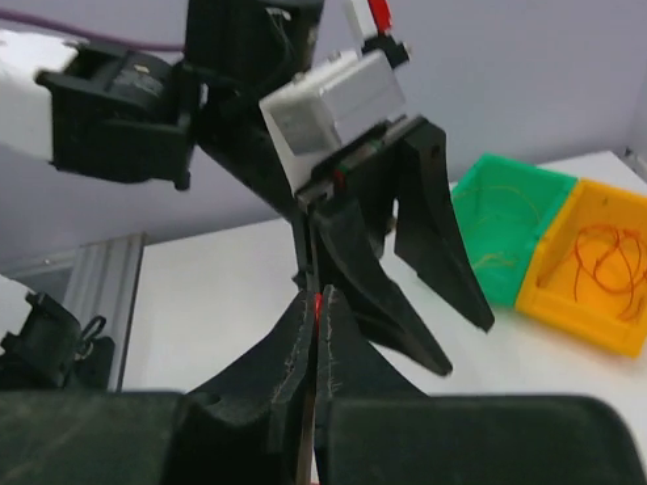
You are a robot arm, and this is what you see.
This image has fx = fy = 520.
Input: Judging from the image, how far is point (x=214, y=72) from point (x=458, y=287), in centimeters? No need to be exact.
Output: 18 centimeters
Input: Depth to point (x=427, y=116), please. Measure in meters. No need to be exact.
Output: 0.70 meters
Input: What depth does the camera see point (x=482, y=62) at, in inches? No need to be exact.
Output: 26 inches
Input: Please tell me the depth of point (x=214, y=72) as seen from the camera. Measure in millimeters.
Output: 274 millimeters
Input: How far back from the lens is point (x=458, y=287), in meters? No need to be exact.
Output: 0.30 meters
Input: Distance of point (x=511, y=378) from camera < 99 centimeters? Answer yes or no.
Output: Yes
